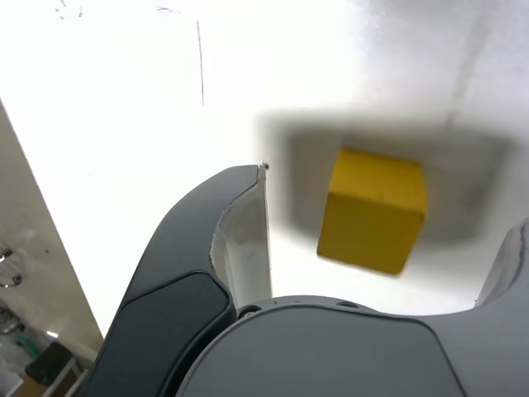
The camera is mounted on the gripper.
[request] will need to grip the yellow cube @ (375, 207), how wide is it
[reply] ~4.0 centimetres
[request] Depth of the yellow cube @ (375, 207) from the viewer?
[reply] ~13.6 centimetres
